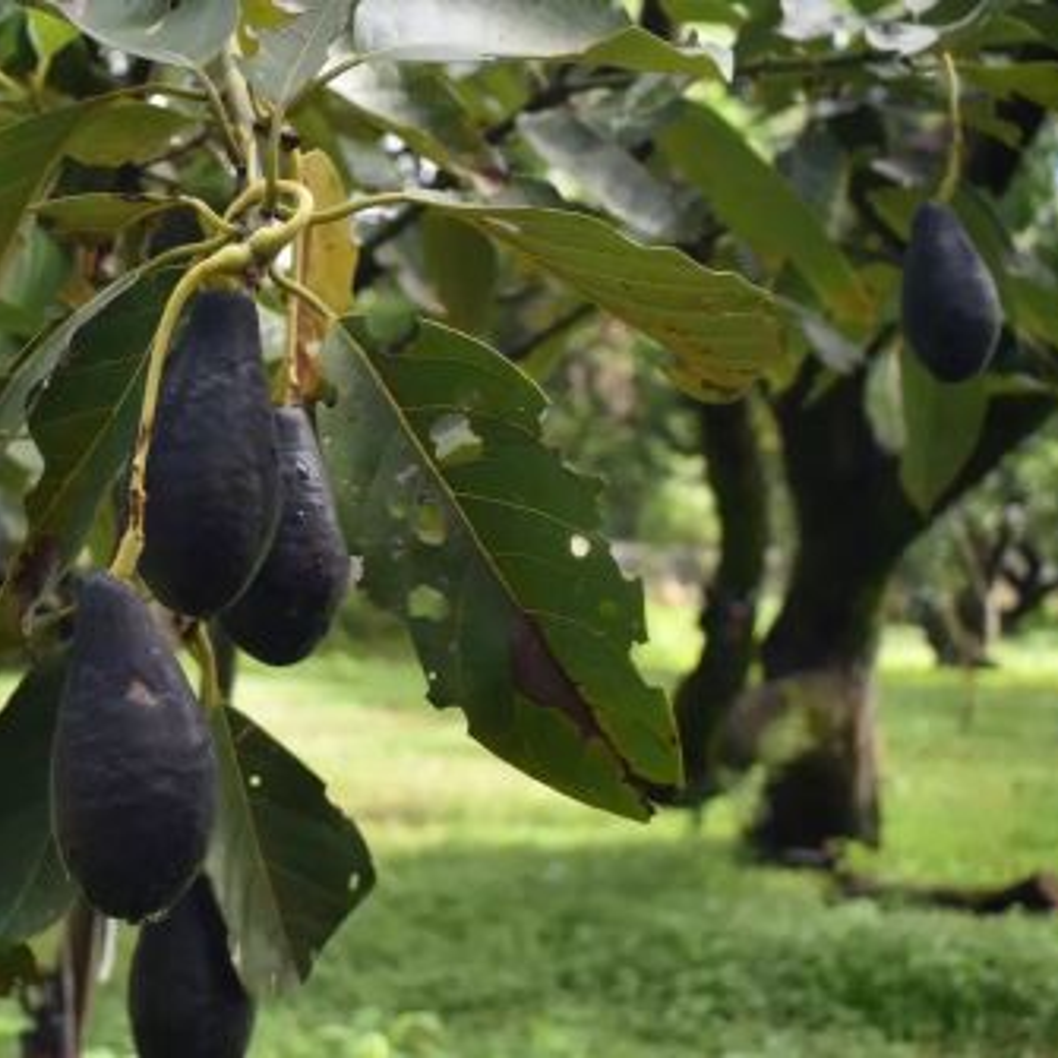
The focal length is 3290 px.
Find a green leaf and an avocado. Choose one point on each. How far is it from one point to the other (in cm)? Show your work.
Green leaf: pixel (497, 560), depth ≈ 131.5 cm
Avocado: pixel (127, 759), depth ≈ 110.3 cm
Gap in the image plane ≈ 16.3 cm
Depth gap = 131.5 - 110.3 = 21.2 cm
Total distance = √(gap in the image plane² + depth gap²) = √(16.3² + 21.2²) = 26.7 cm
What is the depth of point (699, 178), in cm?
189.3
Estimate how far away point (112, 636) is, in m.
1.130
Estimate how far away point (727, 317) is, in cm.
131.6
